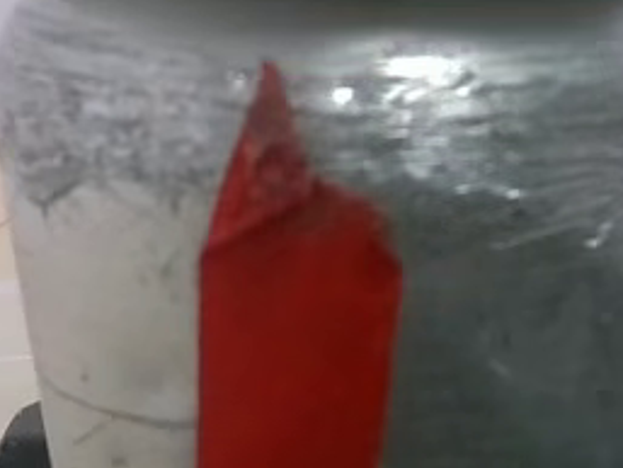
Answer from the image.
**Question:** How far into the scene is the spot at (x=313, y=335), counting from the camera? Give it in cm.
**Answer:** Roughly 6.0 cm from the viewpoint.

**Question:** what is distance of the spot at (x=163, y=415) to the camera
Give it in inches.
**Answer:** 2.3 in from the camera.

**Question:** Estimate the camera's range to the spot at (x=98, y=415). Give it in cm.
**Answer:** That's 5.8 cm.

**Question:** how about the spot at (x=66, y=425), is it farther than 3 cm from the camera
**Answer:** yes

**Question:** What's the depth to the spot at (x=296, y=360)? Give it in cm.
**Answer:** Somewhere near 6.0 cm.

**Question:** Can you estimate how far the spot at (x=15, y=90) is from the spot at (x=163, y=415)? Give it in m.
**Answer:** About 0.024 m, straight-line.

